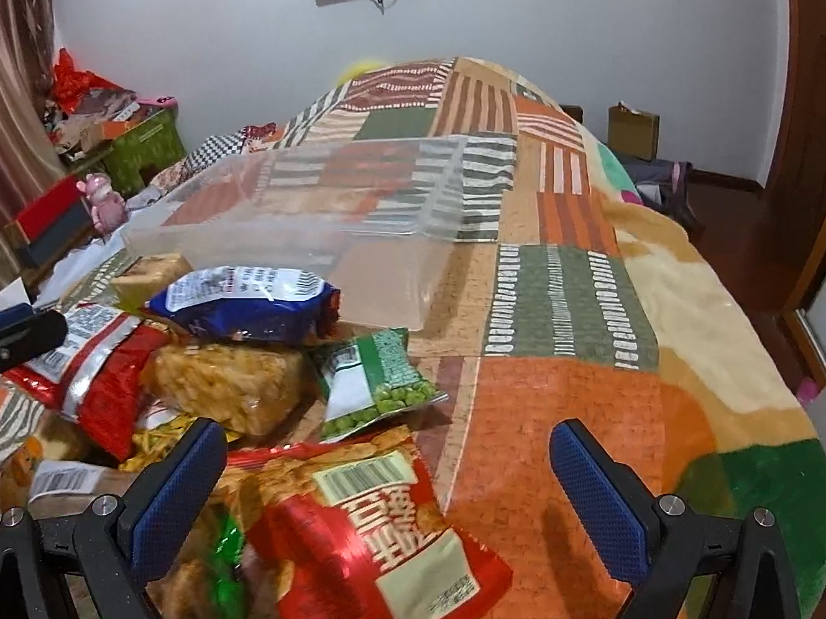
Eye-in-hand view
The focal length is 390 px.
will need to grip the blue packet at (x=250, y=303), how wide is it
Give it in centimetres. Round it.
4 cm
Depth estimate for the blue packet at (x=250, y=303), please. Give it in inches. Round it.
7 in
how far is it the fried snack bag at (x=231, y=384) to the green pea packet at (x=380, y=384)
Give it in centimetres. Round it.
7 cm
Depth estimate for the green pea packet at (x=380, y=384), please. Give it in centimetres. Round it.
17 cm
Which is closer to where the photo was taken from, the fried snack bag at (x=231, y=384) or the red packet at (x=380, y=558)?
the red packet
